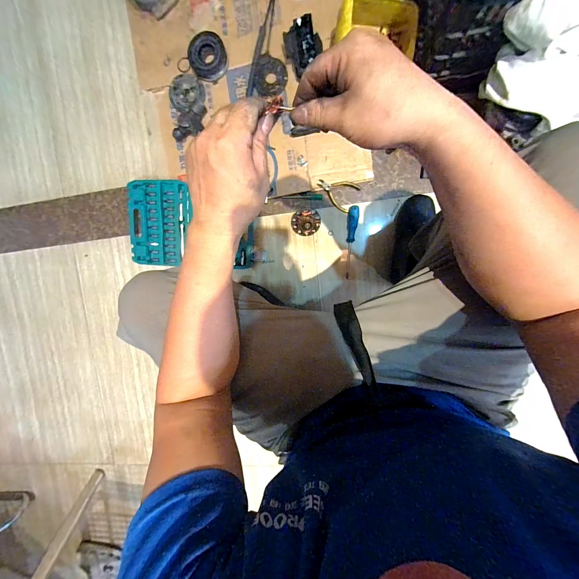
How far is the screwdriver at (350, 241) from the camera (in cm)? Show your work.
Edges: (350, 206), (348, 279)
True span parallel to the image plane: about 20.4 cm
Span in pixels = sqrt((350 - 348)^2 + (279 - 206)^2) = 73 px
Focal length: about 260 px
Depth = focal length * true span / span in pixels = 260 * 20.4 / 73 = 72.7 cm
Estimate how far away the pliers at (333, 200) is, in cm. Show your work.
Edges: (318, 179), (347, 214)
True span parallel to the image plane: about 12.5 cm
Span in pixels = sqrt((347 - 318)^2 + (214 - 179)^2) = 45 px
Depth = focal length * true span / span in pixels = 260 * 12.5 / 45 = 72.2 cm
